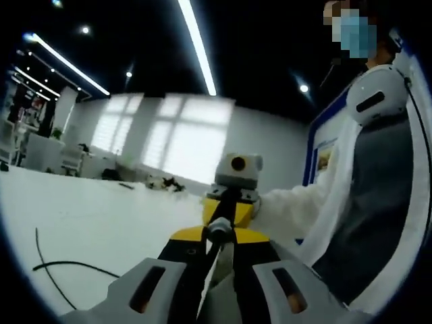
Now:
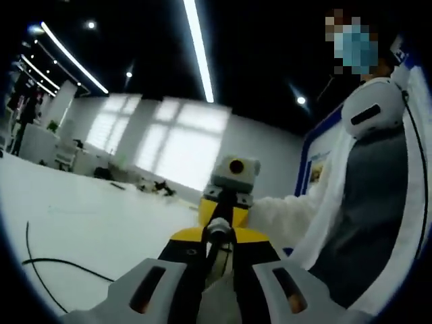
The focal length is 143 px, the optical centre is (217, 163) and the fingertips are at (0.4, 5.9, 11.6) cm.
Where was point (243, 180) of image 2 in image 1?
[246, 176]
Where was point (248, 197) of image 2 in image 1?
[253, 192]
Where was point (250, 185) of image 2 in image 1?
[254, 181]
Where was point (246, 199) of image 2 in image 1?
[250, 195]
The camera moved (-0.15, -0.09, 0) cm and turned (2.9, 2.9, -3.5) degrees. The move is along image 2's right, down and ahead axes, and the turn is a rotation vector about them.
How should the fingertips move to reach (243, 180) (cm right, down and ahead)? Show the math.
Match in image 1: (246, 176)
Lens distortion: small
Without the rotation = (246, 176) rotated by (-2.9, -2.9, 3.5) degrees = (238, 185)
Shift in x = 238 - 243 = -5 px, too small to triangulate
Depth by eye ≈ 25.2 cm
Right of the camera = (x - centre x) · depth / focal length = (243 - 217) · 25.2 / 143 = 4.6 cm
Down from the camera = (y - centre y) · depth / focal length = (180 - 163) · 25.2 / 143 = 3.0 cm
From the fingertips = (right, down, depth) - fingertips = (4.6, 3.0, 25.2) - (0.4, 5.9, 11.6) = (4.2, -2.9, 13.6) cm
Between the fingers? no
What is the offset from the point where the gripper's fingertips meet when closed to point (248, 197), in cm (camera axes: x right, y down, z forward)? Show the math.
Match in image 1: (253, 192)
Lens distortion: small
Without the rotation = (253, 192) rotated by (-2.9, -2.9, 3.5) degrees = (244, 201)
Shift in x = 244 - 248 = -4 px, too small to triangulate
Depth by eye ≈ 24.3 cm
Right of the camera ≈ 5.4 cm
Down from the camera ≈ 5.9 cm
From the fingertips = (right, down, depth) - fingertips = (5.4, 5.9, 24.3) - (0.4, 5.9, 11.6) = (5.0, 0.0, 12.7) cm
Between the fingers? no
